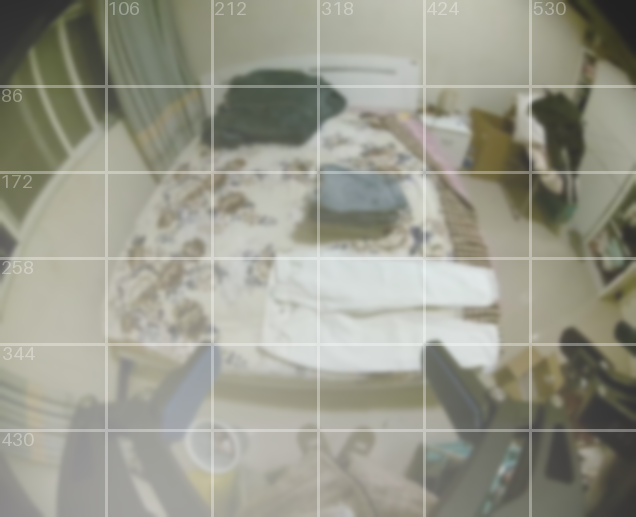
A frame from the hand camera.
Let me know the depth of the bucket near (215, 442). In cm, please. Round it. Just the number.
80
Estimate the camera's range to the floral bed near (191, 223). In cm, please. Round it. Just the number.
98
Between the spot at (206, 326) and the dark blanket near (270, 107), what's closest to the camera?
spot at (206, 326)
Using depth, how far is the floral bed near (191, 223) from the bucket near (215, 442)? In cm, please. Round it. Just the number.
98
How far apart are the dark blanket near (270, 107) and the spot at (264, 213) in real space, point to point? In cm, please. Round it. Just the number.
84
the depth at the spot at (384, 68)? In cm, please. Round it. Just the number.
138
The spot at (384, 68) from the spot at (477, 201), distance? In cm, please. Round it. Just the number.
141
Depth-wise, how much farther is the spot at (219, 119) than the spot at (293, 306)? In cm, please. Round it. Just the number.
45
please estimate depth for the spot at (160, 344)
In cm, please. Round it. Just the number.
74
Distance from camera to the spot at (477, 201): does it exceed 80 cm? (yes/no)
Yes.
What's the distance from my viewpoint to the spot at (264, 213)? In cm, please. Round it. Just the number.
98
